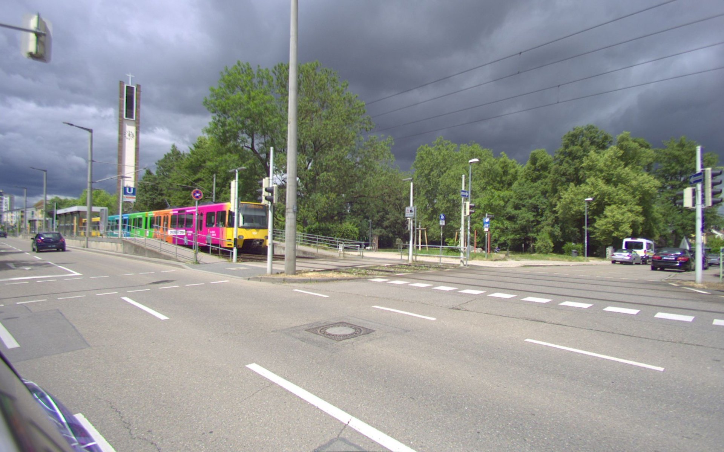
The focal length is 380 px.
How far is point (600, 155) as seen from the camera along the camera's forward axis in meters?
52.4

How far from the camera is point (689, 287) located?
10.4 m

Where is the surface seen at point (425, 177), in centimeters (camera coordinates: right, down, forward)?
(1325, -890, 7240)

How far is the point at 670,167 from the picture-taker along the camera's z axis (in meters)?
56.8

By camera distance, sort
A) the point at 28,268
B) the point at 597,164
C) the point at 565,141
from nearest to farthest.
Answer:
the point at 28,268
the point at 597,164
the point at 565,141

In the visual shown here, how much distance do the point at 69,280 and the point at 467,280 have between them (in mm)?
12400

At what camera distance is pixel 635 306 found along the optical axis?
7397 mm

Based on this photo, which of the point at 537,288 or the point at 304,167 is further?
the point at 304,167

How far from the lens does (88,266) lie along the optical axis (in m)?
16.5

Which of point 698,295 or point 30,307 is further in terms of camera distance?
point 698,295

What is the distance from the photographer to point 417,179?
72189 mm

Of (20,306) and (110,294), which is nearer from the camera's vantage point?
(20,306)

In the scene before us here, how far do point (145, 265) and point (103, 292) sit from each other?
25.3 feet

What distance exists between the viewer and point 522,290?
9305 millimetres

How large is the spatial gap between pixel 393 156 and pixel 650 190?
98.5ft

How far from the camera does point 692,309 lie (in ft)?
23.5

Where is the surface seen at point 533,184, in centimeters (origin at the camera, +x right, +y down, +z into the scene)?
(2780, -618, 5907)

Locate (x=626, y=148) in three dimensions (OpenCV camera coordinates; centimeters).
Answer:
(3497, -955, 4865)

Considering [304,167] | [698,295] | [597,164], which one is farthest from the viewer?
[597,164]

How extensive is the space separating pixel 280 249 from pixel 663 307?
22.2m

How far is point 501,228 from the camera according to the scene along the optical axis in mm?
34855

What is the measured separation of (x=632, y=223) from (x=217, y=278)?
4632 centimetres

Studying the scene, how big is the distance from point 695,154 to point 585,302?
67.9 m
